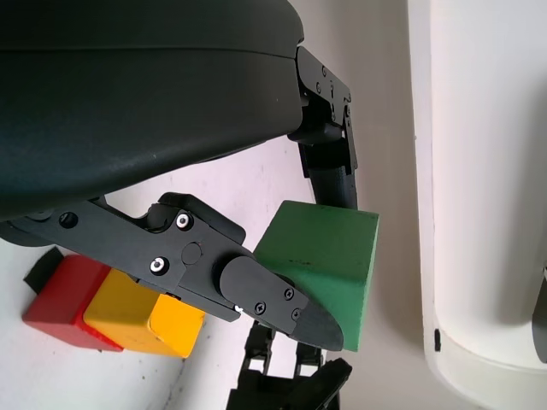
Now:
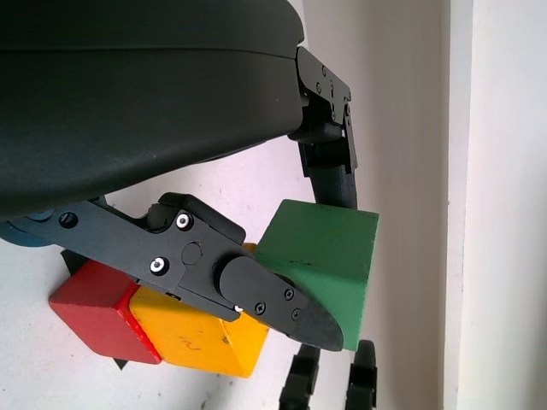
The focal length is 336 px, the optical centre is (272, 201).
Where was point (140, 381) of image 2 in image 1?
[122, 357]
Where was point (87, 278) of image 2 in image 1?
[50, 295]
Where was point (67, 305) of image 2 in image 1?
[36, 322]
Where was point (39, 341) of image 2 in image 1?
[22, 349]
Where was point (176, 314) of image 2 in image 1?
[118, 325]
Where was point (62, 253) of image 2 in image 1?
[25, 278]
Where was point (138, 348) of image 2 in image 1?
[103, 344]
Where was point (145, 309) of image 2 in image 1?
[95, 321]
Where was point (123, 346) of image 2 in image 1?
[91, 343]
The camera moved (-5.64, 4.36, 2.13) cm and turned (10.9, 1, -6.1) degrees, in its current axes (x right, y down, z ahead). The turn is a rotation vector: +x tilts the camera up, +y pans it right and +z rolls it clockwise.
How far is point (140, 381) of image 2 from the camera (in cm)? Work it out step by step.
In image 1: (122, 357)
Lens distortion: small
Corrected for the turn = (122, 357) rotated by (-10.9, -1, 6.1) degrees = (76, 425)
Shift in x = 76 - 140 = -64 px
Pixels from centre = 76 - 272 = -196 px
Depth = (focal length * move right - pixels from centre * move ahead) / shift = (336 * (-5.64) - (-196) * 2.13) / (-64) = (-1895.04 - (-417.48)) / (-64) = -1477.56 / (-64) = 23.1 cm
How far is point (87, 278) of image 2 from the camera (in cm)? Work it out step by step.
In image 1: (50, 295)
Lens distortion: small
Corrected for the turn = (50, 295) rotated by (-10.9, -1, 6.1) degrees = (13, 343)
Shift in x = 13 - 87 = -74 px
Pixels from centre = 13 - 272 = -259 px
Depth = (focal length * move right - pixels from centre * move ahead) / shift = (336 * (-5.64) - (-259) * 2.13) / (-74) = (-1895.04 - (-551.67)) / (-74) = -1343.37 / (-74) = 18.2 cm
